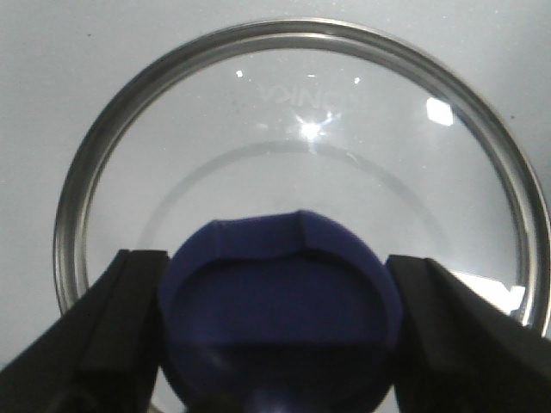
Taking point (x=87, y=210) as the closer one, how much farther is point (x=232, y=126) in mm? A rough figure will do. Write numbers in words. sixty-three millimetres
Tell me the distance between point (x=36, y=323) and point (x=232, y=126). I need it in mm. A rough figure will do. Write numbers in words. one hundred fifty-three millimetres
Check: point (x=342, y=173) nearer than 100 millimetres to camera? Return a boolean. false
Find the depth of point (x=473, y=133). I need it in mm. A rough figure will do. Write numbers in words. one hundred fifty-eight millimetres
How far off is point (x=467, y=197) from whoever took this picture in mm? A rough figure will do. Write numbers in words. two hundred seven millimetres
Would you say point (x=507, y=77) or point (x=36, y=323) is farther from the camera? point (x=36, y=323)
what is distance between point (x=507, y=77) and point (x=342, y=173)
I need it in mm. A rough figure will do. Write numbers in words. eighty-nine millimetres
